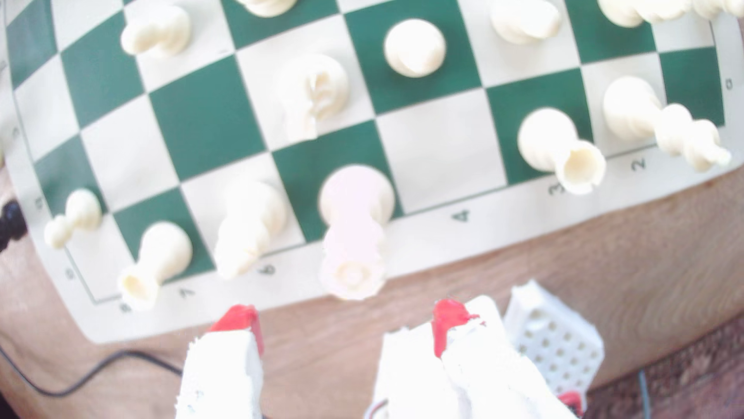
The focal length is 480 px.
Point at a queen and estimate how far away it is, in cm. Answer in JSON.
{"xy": [354, 241], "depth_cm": 12.7}
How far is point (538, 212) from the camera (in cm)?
17.2
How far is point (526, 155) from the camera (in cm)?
15.8
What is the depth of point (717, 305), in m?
0.202
